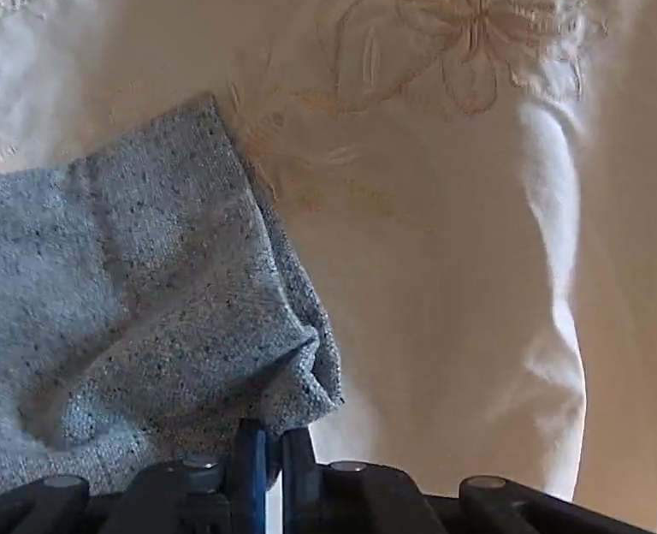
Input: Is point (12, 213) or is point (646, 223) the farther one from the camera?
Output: Point (12, 213)
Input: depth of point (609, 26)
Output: 156 mm
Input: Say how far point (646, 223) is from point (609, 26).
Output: 55 mm
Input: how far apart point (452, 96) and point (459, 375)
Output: 79 mm
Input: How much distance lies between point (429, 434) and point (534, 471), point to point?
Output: 34 mm
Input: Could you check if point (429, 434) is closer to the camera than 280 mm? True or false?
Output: True
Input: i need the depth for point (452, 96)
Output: 172 mm
